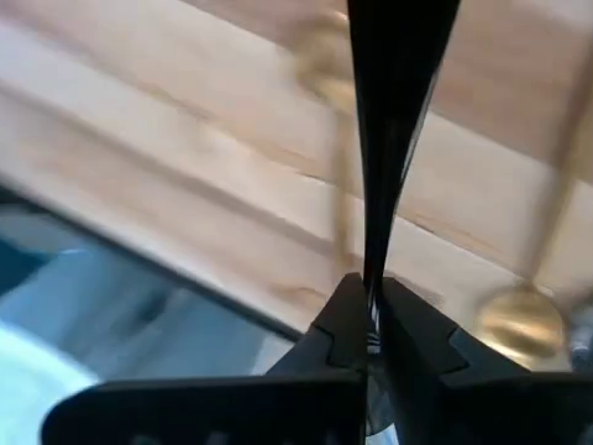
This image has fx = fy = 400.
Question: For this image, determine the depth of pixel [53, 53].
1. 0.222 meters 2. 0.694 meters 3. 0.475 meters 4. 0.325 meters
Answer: 1

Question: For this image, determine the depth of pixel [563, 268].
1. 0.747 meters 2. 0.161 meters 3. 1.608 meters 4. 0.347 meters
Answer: 2

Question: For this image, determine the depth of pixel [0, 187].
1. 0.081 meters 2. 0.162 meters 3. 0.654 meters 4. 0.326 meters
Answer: 4

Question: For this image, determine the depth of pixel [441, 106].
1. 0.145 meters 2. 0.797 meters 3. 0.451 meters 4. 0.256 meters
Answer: 1

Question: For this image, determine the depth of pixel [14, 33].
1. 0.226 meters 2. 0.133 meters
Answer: 1

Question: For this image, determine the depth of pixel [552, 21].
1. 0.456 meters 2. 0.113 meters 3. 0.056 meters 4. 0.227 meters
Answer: 2

